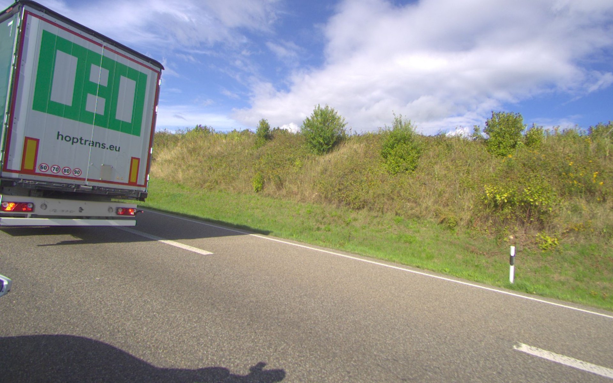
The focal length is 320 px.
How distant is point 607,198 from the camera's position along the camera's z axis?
12.7m

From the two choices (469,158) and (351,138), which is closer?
(469,158)

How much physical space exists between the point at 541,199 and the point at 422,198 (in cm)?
484

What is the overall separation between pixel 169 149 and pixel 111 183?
2733 centimetres

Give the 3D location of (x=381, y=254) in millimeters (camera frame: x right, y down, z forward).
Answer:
(2482, 1790, 10708)

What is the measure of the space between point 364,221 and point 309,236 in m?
2.78

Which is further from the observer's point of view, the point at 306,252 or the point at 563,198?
the point at 563,198

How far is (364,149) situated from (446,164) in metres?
5.78

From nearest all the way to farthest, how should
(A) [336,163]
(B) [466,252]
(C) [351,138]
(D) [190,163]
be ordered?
(B) [466,252], (A) [336,163], (C) [351,138], (D) [190,163]

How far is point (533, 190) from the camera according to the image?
12.2m

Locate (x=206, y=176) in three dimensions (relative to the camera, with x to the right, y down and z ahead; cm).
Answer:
(-752, -170, 2331)

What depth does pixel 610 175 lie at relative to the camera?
13995mm

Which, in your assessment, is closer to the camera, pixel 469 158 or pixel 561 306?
pixel 561 306

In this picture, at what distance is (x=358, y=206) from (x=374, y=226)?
1.78 m

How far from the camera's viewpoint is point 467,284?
7492 mm

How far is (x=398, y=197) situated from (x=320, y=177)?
541 cm

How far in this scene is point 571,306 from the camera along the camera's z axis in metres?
6.72

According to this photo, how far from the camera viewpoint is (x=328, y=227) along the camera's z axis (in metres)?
15.0

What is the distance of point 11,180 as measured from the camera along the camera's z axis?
471 cm

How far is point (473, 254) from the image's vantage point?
11.9 meters

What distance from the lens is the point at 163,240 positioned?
791cm

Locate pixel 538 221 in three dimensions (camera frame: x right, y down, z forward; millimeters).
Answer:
(9320, 818, 12747)

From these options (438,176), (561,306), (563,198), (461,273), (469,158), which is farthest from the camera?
(469,158)
